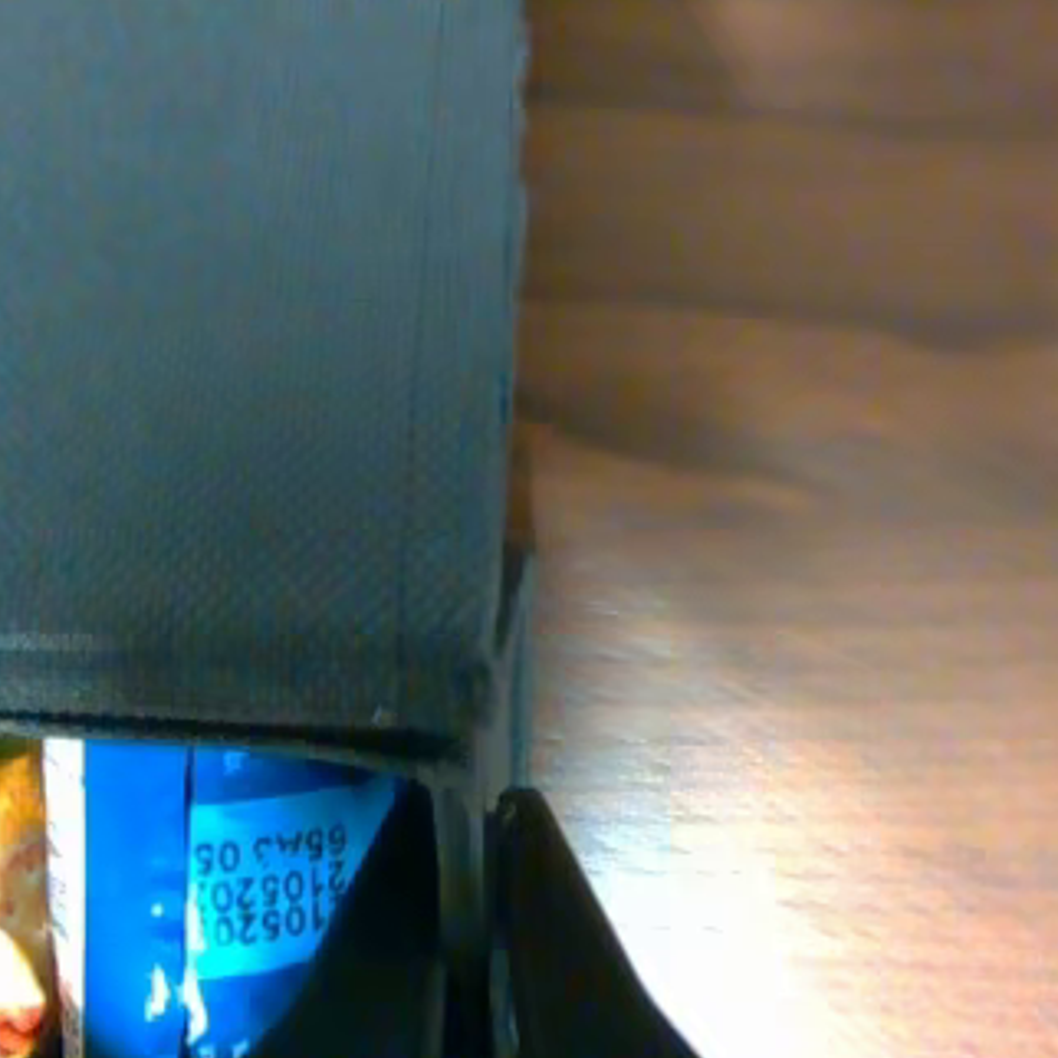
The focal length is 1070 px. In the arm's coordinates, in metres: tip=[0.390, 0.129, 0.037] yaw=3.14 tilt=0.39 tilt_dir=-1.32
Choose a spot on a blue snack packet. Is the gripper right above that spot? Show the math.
Blue snack packet: pixel (208, 836)
Where the gripper would land: (488, 724)
Error right in the picture ≈ -0.021 m
Error up in the picture ≈ 0.004 m
Picture right, in the arm's axes = (cos(yaw), sin(yaw)) = (cos(3.14), sin(3.14)) = (-1.000, 0.002)
Picture up, in the arm's axes = (-sin(yaw), cos(yaw)) = (-0.002, -1.000)
Move = error right × picture right + error up × picture up = -0.021 × (-1.000, 0.002) + 0.004 × (-0.002, -1.000) = (0.021, -0.004) m
New position = tip + move = (0.390, 0.129) + (0.021, -0.004) = (0.411, 0.125) m
Length of the move = √(0.021² + (-0.004)²) = 0.021 m
Lined up (within 0.02 m)? 0.021 ≥ 0.02, so no
